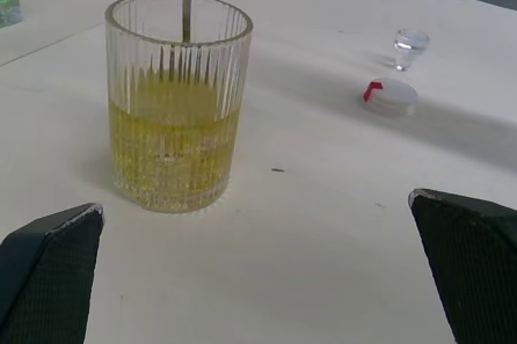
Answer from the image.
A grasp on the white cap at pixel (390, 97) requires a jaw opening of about 40 millimeters.
